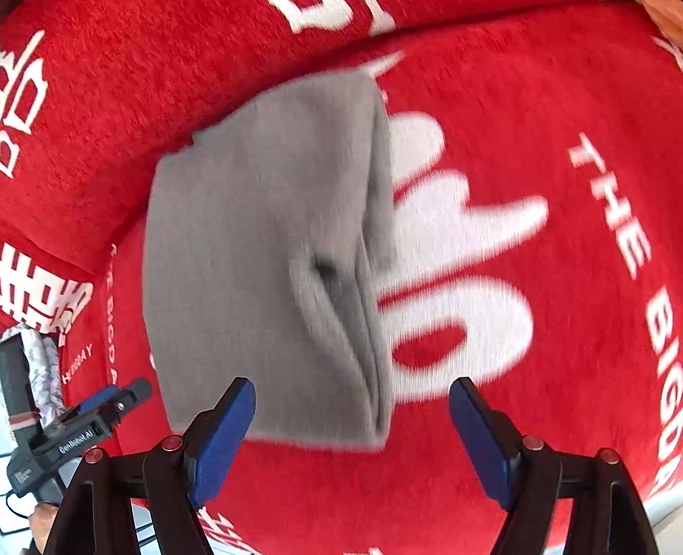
| depth excess of the spot at pixel x=256, y=139 over the spot at pixel x=569, y=424 | 85 millimeters |
| depth difference (the spot at pixel x=395, y=439 farther than the spot at pixel x=555, y=393) | 36 millimeters |
| the spot at pixel x=216, y=265 distance to camera | 206 millimeters |
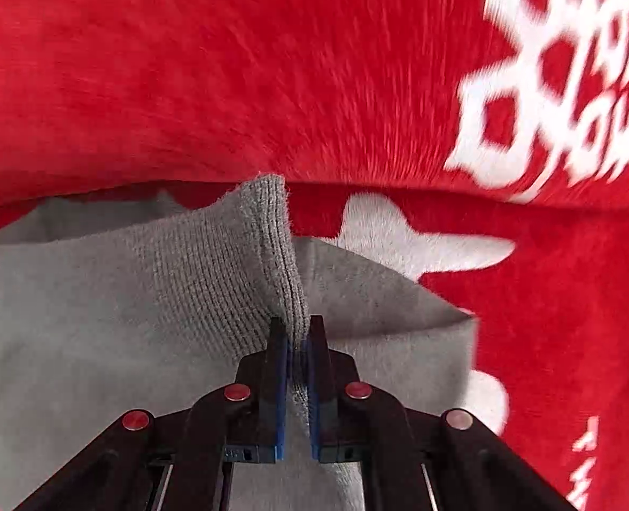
| the spot at pixel x=452, y=279 distance to camera | 179 millimeters |
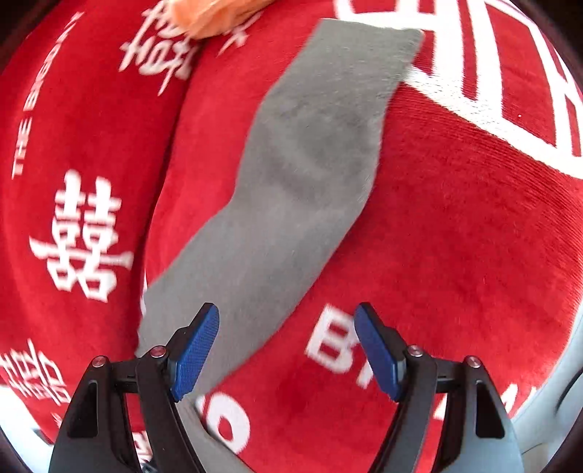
| the spot at pixel x=464, y=247 distance to camera | 81 millimeters |
